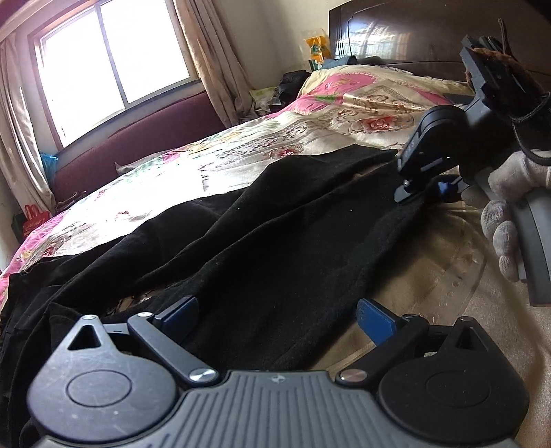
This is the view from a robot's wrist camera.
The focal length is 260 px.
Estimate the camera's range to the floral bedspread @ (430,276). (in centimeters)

17.0 centimeters.

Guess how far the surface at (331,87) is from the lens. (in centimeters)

77.6 centimeters.

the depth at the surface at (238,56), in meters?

1.635 meters.

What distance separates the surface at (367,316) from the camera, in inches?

4.7 inches.

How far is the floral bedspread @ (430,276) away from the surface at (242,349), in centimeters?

14.8 centimeters.

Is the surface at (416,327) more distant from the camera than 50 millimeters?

Yes.

